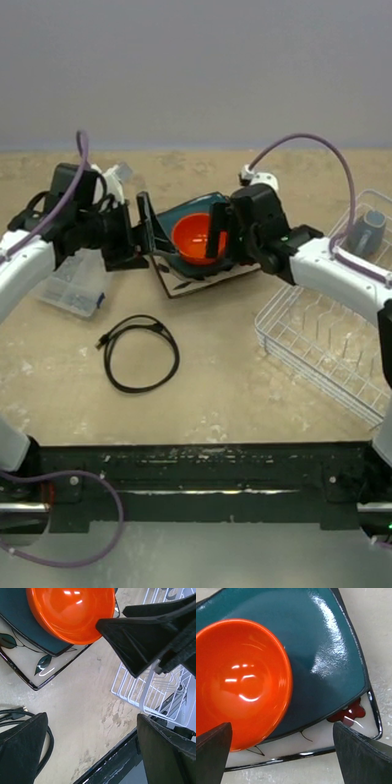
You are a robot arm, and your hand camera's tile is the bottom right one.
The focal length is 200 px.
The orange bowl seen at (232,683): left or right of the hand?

left

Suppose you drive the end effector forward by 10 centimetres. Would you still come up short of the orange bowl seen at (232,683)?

no

